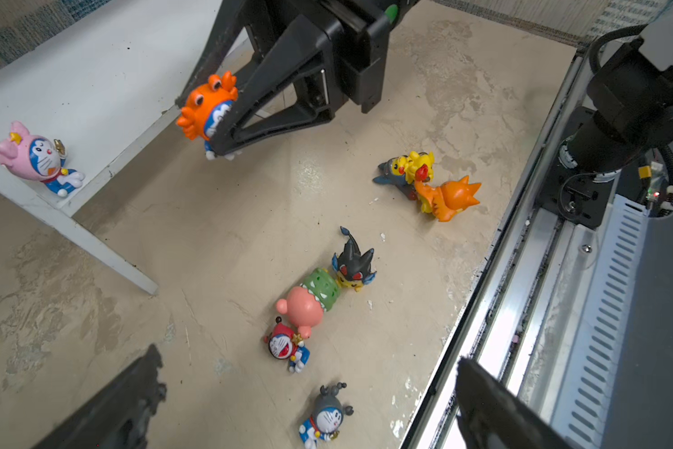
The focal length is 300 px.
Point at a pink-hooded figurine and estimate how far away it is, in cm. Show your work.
Position in the image: (30, 155)
Opposite edges: (32, 179), (50, 141)
Span in the image = √((50 − 32)² + (179 − 141)²) = 42 px
Real span ≈ 2.7 cm
Depth = focal length × real span / span in the image = 300 × 2.7 / 42 = 19.3 cm
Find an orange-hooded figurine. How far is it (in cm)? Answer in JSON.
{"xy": [213, 97], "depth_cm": 16.3}
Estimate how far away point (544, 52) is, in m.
0.539
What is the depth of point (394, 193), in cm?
40.7
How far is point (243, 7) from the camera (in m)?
0.166
